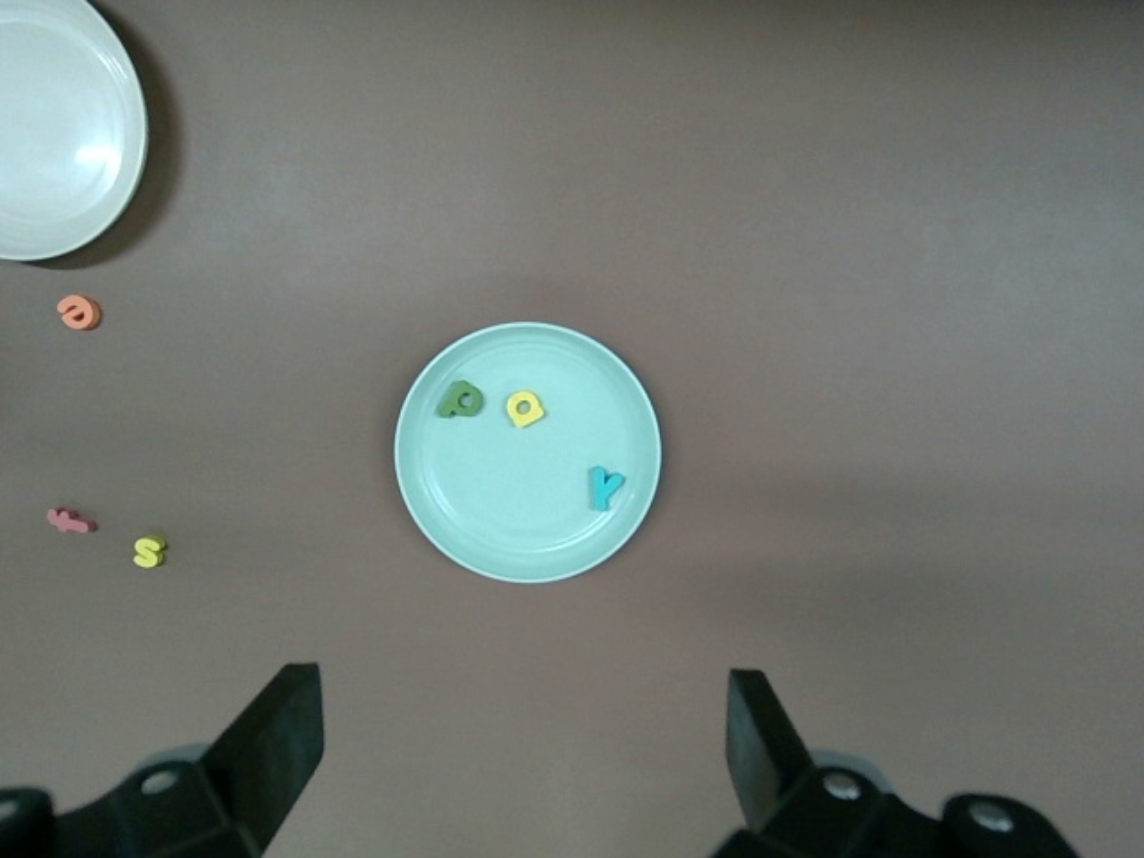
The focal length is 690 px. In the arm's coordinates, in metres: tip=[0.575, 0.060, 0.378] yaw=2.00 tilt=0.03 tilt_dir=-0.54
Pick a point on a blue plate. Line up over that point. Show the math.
Blue plate: pixel (526, 504)
Spot straight below the gripper: (568, 445)
Gap right in the image ≈ -0.034 m
Gap up in the image ≈ -0.048 m
Image right, in the arm's axes = (cos(yaw), sin(yaw)) = (cos(2.00), sin(2.00)) = (-0.416, 0.909)
Image up, in the arm's axes = (-sin(yaw), cos(yaw)) = (-0.909, -0.416)
Move = gap right · image right + gap up · image up = -0.034 · (-0.416, 0.909) + (-0.048) · (-0.909, -0.416) = (0.058, -0.011) m
New position = tip + move = (0.575, 0.060) + (0.058, -0.011) = (0.633, 0.049) m
Distance to move = √(0.058² + (-0.011)²) = 0.059 m
Lined up already (within 0.02 m)? 0.059 ≥ 0.02, so no
